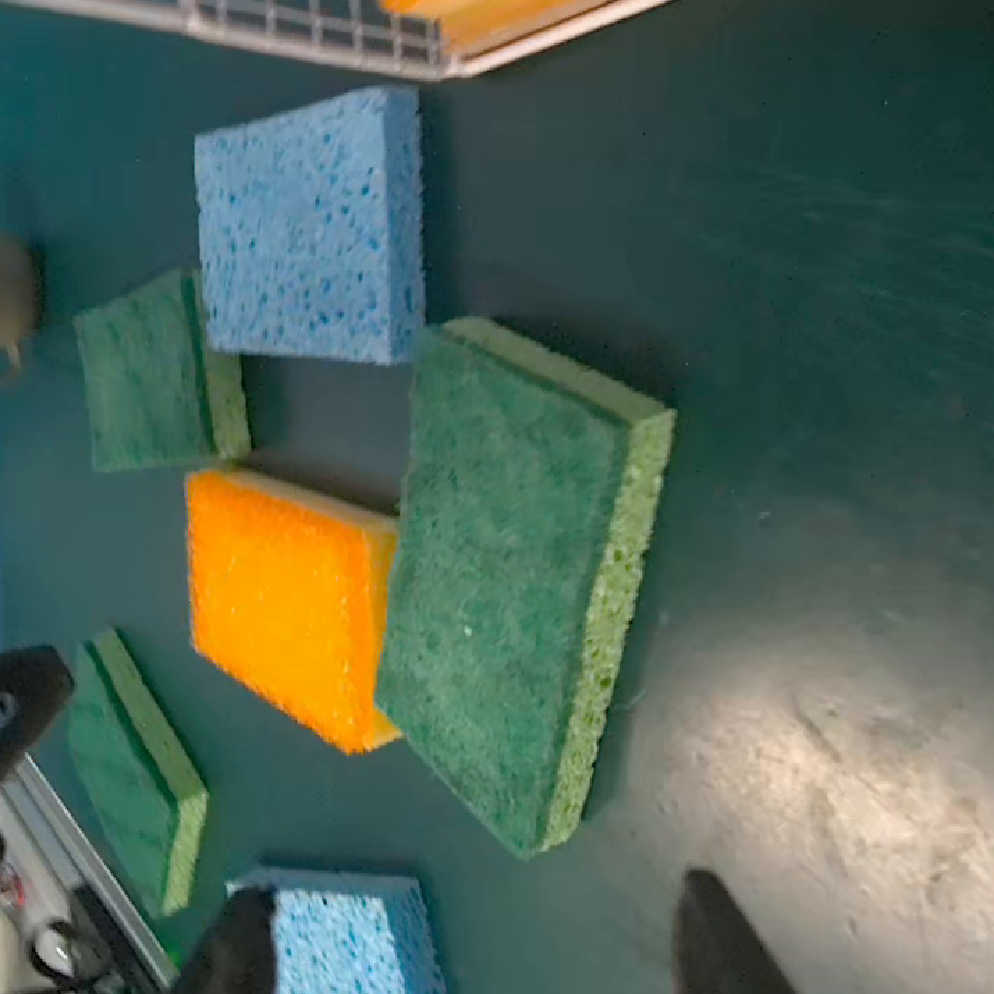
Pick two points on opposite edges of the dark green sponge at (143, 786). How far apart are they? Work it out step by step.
Physical size: about 12.7 cm
Edges: (85, 646), (189, 895)
Size in pixels = sqrt((189 - 85)^2 + (895 - 646)^2) = 270 px
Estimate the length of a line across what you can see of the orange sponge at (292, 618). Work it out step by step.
Physical size: about 7.6 cm
Edges: (291, 487), (294, 719)
Size in pixels = sqrt((294 - 291)^2 + (719 - 487)^2) = 232 px
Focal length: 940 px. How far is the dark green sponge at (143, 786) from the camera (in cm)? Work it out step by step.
Depth = focal length * physical size / size in pixels = 940 * 12.7 / 270 = 44.2 cm
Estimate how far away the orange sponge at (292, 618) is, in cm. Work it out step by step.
Depth = focal length * physical size / size in pixels = 940 * 7.6 / 232 = 30.8 cm
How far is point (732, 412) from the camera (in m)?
0.205
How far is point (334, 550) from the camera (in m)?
0.296
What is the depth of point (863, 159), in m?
0.178
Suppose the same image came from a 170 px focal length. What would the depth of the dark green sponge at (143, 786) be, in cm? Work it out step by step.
Depth = focal length * physical size / size in pixels = 170 * 12.7 / 270 = 8.0 cm
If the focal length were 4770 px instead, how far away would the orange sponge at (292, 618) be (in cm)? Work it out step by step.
Depth = focal length * physical size / size in pixels = 4770 * 7.6 / 232 = 156.3 cm
